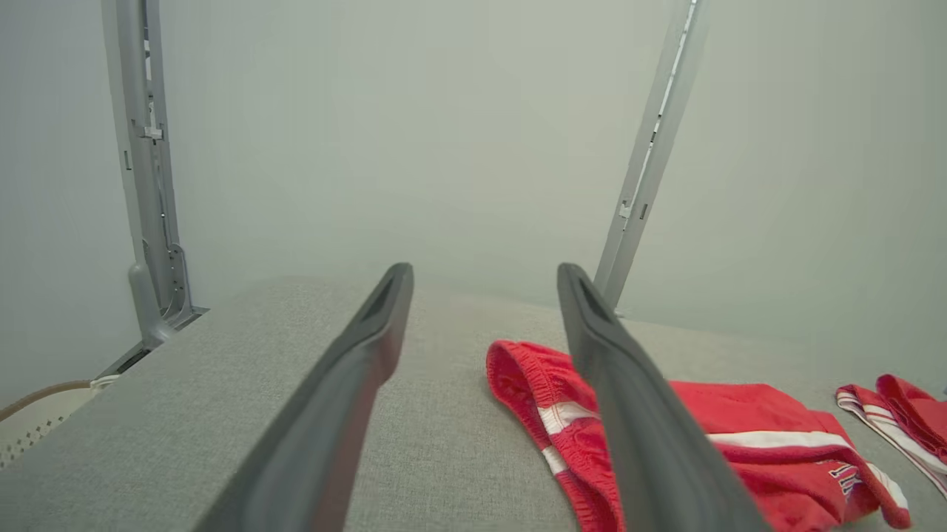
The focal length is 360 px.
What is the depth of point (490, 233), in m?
0.806
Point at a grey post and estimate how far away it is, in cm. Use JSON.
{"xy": [685, 38], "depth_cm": 66.1}
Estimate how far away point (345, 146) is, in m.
0.740
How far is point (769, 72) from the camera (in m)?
0.677
